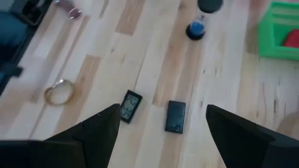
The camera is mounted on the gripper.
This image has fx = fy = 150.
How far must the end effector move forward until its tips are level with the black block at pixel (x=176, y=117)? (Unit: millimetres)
165
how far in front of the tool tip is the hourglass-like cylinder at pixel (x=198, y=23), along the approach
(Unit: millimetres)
277
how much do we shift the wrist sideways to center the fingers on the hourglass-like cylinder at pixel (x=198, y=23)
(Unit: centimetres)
right by 10
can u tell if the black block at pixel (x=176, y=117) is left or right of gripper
right
